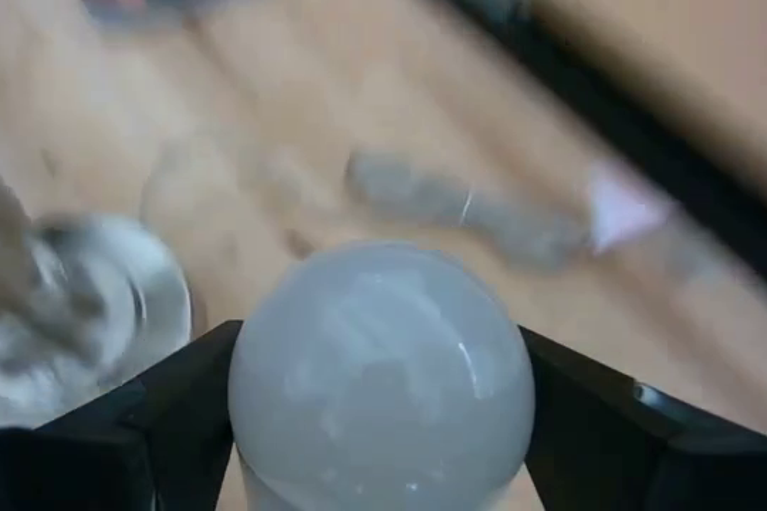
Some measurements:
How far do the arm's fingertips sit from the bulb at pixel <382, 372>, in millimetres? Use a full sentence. The gap from the gripper tips to the bulb at pixel <382, 372> is around 39 millimetres.
